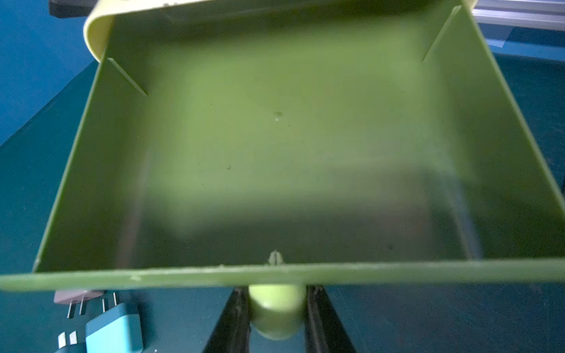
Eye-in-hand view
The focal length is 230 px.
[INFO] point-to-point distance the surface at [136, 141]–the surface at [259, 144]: 3 inches
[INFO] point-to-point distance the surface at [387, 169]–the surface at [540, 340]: 9 inches
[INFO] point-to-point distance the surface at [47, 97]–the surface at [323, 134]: 24 inches
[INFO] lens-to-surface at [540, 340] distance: 9 inches
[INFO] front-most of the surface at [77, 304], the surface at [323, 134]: The surface at [323, 134]
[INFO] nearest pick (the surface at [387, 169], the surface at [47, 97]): The surface at [387, 169]
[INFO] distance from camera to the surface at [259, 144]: 5 inches
